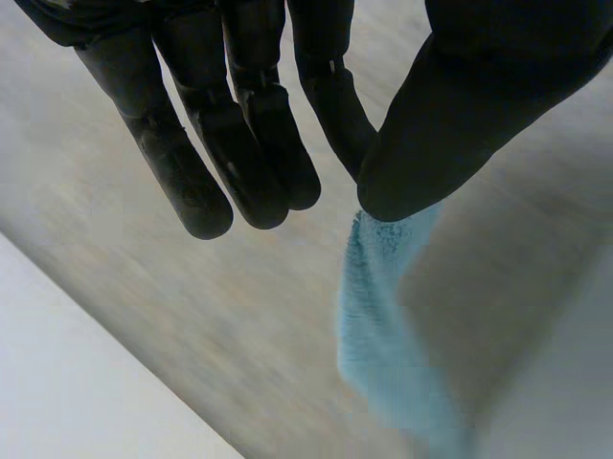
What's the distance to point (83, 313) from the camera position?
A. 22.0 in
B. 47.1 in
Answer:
A. 22.0 in
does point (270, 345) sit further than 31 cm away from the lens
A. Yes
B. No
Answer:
A. Yes
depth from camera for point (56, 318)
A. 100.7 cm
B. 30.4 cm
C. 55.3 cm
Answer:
C. 55.3 cm
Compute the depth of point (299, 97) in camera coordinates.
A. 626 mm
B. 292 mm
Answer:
A. 626 mm
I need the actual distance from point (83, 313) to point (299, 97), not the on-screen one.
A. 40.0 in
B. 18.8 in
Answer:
B. 18.8 in
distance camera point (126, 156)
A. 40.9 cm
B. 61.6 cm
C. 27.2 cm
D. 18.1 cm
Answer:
B. 61.6 cm
